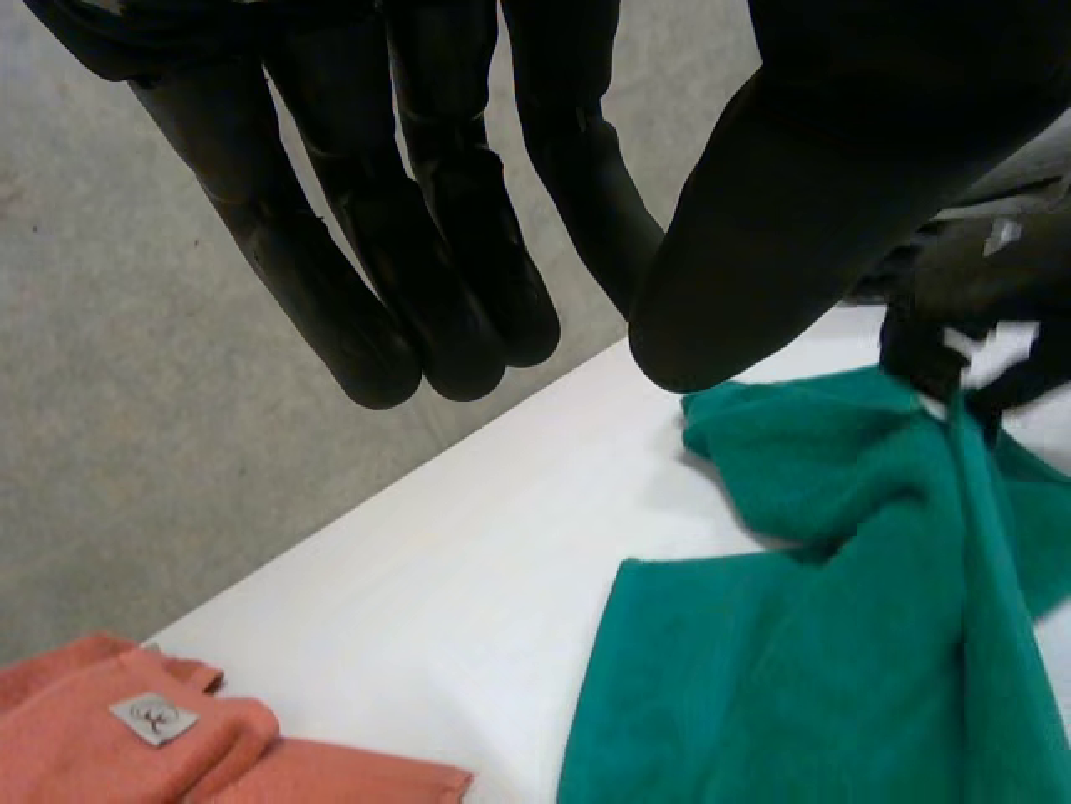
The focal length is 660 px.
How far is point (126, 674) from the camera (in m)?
0.466
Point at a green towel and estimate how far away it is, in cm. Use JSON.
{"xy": [860, 665], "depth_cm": 31.8}
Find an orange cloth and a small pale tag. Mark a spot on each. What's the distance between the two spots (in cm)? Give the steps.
Orange cloth: at (69, 749), depth ≈ 39.5 cm
Small pale tag: at (154, 719), depth ≈ 43.1 cm
Difference in the image plane ≈ 3.0 cm
Depth difference = 43.1 - 39.5 = 3.6 cm
Distance = sqrt(difference in the image plane^2 + depth difference^2) = sqrt(3.0^2 + 3.6^2) = 4.7 cm
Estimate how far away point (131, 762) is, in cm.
39.8
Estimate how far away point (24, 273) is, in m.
0.554
